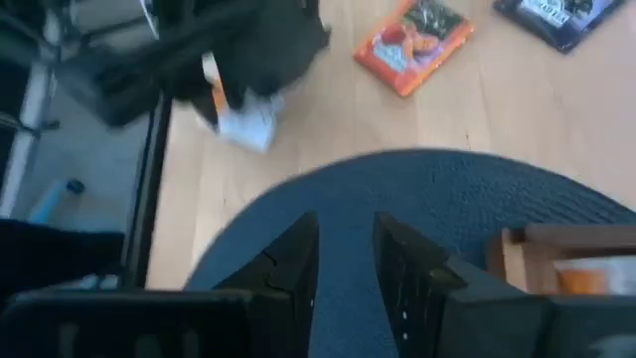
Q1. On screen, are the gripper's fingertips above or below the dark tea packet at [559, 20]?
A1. Below.

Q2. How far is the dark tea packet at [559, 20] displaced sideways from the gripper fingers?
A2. 16.1 cm to the right.

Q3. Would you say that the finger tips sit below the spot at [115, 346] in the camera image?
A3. No.

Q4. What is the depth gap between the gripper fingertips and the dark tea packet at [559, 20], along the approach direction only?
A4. 15.5 cm.

